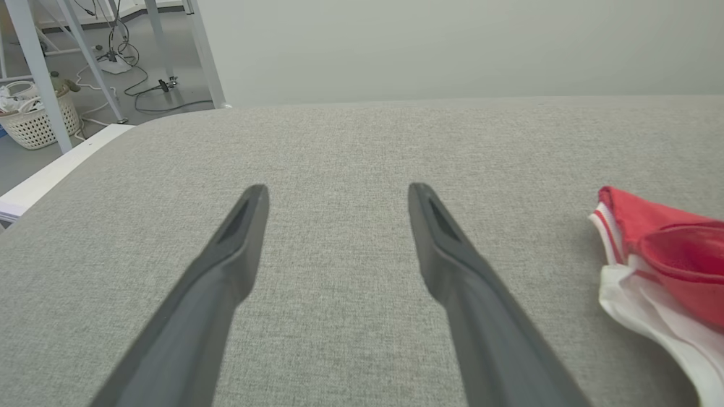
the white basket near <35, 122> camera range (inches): 41.8
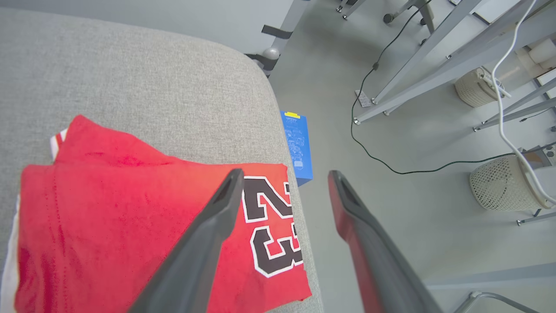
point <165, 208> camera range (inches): 6.5
